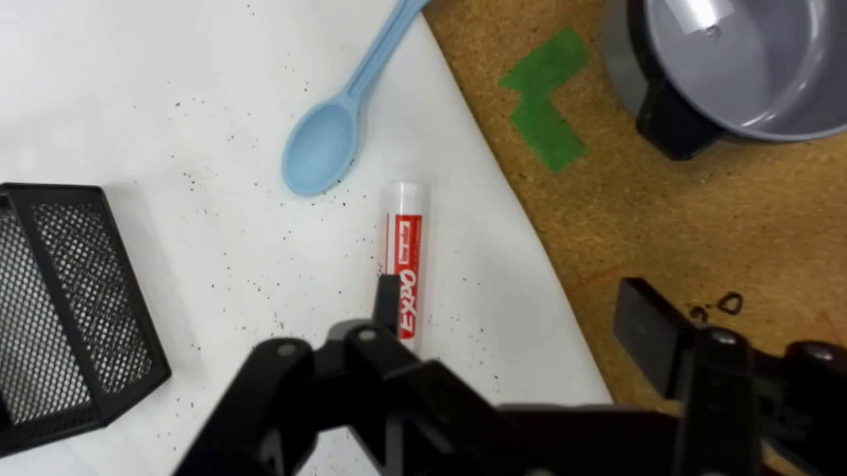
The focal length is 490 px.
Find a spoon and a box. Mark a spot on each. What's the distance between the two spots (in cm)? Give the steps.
Spoon: pixel (335, 122), depth ≈ 24.8 cm
Box: pixel (93, 285), depth ≈ 22.9 cm
Difference across the image ≈ 13.7 cm
Depth difference = 24.8 − 22.9 = 1.9 cm
Straight-line distance = √(difference across the image² + depth difference²) = √(13.7² + 1.9²) = 13.8 cm
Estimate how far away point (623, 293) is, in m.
0.162
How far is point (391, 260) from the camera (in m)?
0.252
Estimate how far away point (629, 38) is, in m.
0.212
